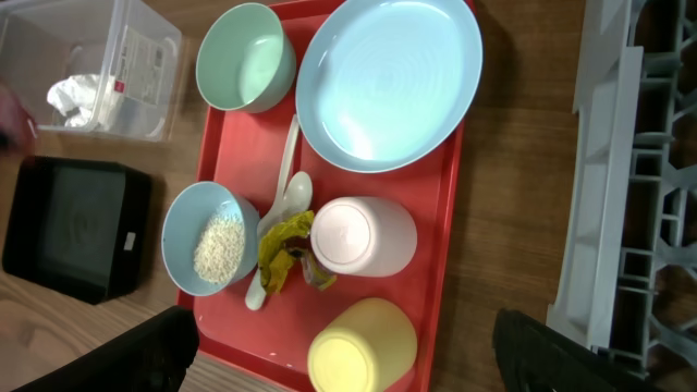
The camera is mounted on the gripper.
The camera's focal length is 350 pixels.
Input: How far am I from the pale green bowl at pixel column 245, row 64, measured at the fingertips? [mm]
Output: 405 mm in a straight line.
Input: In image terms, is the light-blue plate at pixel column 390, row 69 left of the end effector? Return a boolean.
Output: false
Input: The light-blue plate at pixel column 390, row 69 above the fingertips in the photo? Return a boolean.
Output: True.
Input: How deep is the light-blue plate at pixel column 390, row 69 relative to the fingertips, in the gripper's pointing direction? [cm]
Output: Still 29.6 cm.
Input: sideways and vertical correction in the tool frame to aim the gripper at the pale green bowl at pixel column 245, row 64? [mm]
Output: The in-plane displacement from the gripper axis to the pale green bowl at pixel column 245, row 64 amounts to 124 mm to the left and 38 mm up.
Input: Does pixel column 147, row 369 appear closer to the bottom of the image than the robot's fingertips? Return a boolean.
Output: True.
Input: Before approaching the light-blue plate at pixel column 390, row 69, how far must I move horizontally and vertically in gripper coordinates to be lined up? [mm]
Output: You'd move 43 mm to the right and 40 mm up.
